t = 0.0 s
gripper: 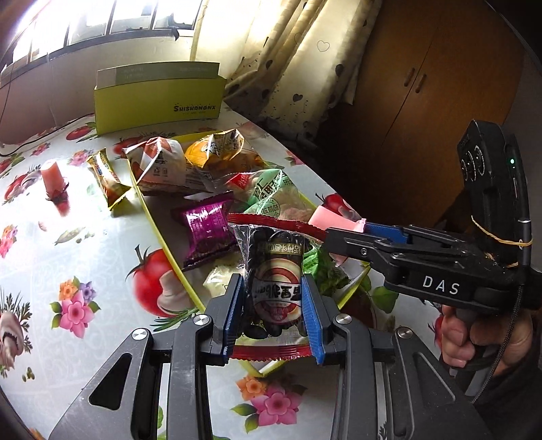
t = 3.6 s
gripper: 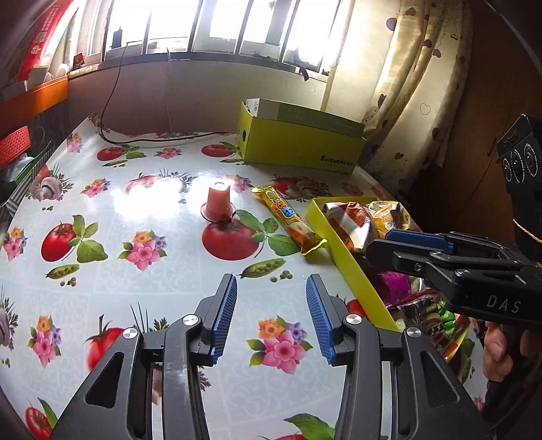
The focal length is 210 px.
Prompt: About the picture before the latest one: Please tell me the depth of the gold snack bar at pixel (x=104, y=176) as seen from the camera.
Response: The z-distance from the camera to the gold snack bar at pixel (x=104, y=176) is 18.3 cm.

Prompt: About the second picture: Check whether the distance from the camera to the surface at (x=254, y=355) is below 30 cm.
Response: yes

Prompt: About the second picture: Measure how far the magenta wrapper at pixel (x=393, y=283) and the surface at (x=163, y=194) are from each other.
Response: The distance of the magenta wrapper at pixel (x=393, y=283) from the surface at (x=163, y=194) is about 32.6 cm.

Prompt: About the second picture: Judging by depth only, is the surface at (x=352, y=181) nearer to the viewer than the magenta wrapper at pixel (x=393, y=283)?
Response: no

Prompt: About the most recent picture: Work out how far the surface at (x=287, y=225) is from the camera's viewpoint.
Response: The camera sees the surface at (x=287, y=225) at a depth of 26.5 cm.

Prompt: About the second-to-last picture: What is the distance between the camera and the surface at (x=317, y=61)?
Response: By my estimate, the surface at (x=317, y=61) is 61.2 cm from the camera.

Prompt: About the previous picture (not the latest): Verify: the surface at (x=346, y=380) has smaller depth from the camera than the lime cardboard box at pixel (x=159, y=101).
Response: yes

